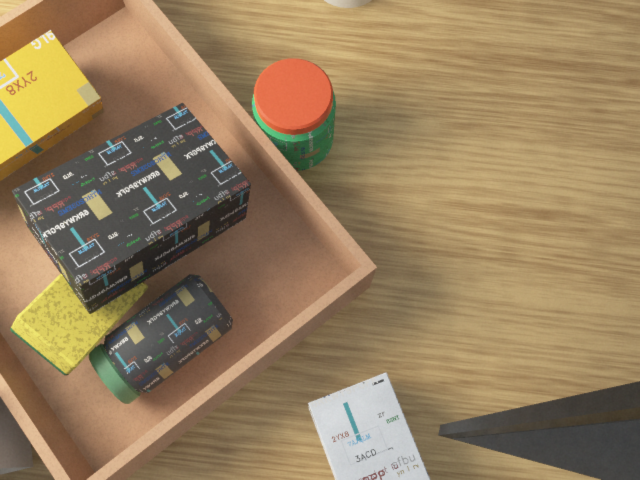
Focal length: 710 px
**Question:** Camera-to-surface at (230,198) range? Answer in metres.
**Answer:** 0.580 meters

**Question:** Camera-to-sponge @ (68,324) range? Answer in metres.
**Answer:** 0.569 meters

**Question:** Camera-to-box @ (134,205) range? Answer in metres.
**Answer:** 0.559 meters

